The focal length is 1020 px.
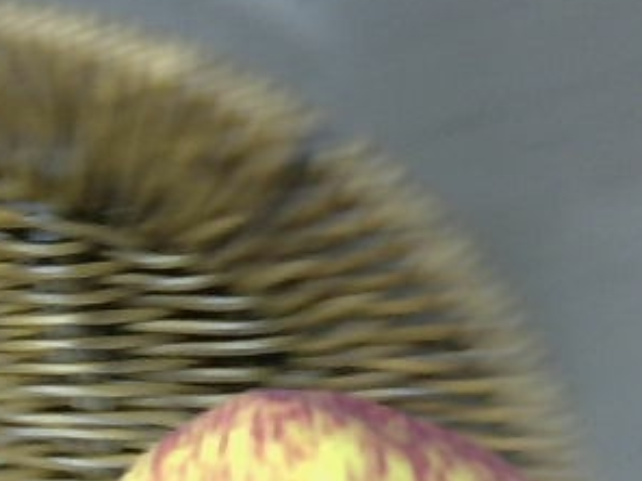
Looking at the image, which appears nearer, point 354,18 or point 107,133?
point 107,133

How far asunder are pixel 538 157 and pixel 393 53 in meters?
0.038

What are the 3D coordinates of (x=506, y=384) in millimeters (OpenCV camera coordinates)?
(33, 26, 186)

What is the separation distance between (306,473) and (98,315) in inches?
4.52

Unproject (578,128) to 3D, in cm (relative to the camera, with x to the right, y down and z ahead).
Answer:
(5.4, -2.3, 22.1)

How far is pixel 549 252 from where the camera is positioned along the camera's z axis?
0.226 m

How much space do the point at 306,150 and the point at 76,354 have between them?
0.075 metres

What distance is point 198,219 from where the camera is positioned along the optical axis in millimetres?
198

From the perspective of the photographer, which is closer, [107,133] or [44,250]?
[107,133]

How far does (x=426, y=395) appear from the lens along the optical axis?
0.649 ft

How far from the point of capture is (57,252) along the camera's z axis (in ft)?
0.694

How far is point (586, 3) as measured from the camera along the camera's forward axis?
21.6 centimetres

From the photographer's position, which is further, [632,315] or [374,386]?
[632,315]

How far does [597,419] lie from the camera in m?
0.233

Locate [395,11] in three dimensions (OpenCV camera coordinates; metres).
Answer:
(0.015, -0.047, 0.214)

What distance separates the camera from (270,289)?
0.673 feet

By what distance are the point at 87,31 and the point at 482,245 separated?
9.7cm

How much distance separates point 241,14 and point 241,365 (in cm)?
7.4

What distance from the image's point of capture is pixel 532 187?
0.223 meters

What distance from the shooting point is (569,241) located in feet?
0.740

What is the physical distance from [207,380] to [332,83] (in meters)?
0.069
